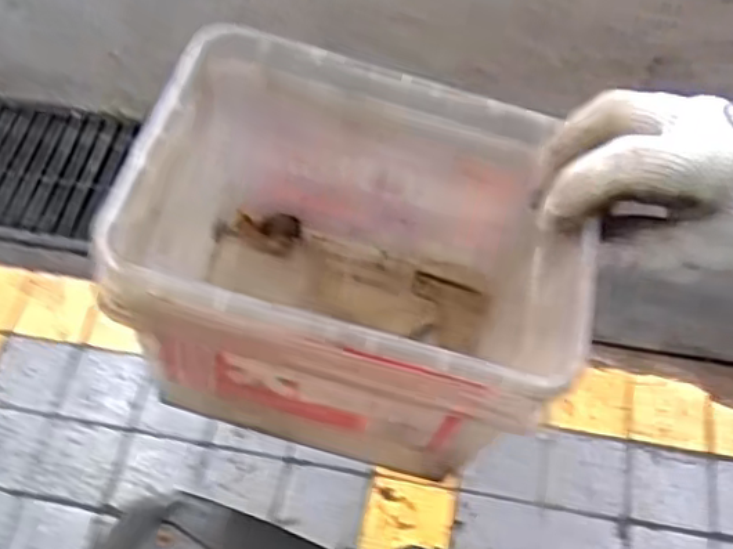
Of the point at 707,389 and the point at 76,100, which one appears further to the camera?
the point at 76,100

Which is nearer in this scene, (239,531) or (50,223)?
(239,531)

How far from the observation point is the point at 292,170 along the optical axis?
1.494 ft

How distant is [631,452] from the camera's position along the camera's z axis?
148.3 cm

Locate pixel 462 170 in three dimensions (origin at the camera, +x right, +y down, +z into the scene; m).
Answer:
(0.051, -0.054, 0.435)

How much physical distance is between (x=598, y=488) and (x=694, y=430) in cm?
24.0

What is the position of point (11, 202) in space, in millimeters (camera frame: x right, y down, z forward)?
(-800, -160, 1833)

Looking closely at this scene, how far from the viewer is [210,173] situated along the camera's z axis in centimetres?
45.7

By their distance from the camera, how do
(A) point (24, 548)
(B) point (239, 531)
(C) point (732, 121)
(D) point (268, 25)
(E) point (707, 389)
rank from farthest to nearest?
(D) point (268, 25) > (E) point (707, 389) > (A) point (24, 548) > (B) point (239, 531) > (C) point (732, 121)

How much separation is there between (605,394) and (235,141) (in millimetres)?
1270

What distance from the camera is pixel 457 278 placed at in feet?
1.591

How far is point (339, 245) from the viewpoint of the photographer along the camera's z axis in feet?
1.580

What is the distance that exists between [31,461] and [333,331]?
1316mm

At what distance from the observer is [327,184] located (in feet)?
1.508

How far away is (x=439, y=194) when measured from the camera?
450 mm

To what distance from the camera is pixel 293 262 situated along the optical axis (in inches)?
18.48

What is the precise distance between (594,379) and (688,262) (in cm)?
122.0

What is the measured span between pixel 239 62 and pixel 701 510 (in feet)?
4.362

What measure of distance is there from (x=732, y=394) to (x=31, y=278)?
1419mm

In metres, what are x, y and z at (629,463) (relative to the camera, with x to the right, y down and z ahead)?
(0.480, 0.346, 1.470)

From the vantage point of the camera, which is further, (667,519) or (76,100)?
(76,100)

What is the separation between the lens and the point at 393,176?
448 mm

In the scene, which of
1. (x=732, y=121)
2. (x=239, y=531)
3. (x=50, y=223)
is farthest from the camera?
(x=50, y=223)
